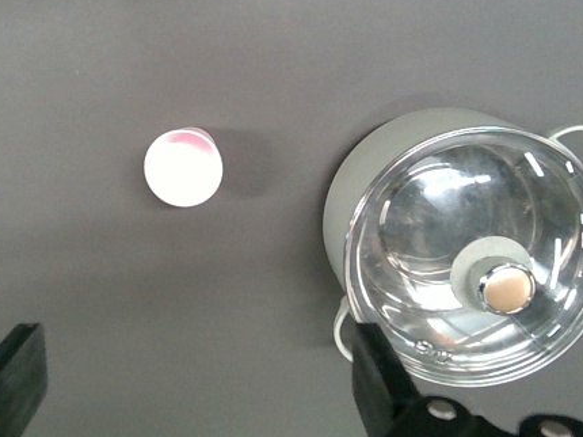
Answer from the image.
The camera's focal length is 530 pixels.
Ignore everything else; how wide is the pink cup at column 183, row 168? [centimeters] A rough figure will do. 8 centimeters
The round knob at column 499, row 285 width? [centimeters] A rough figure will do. 4 centimeters
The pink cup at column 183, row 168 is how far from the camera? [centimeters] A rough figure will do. 51 centimeters
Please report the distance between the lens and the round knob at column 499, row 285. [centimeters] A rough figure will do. 41 centimeters
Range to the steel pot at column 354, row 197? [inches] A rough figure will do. 19 inches
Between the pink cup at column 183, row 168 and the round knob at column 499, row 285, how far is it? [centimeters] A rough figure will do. 29 centimeters
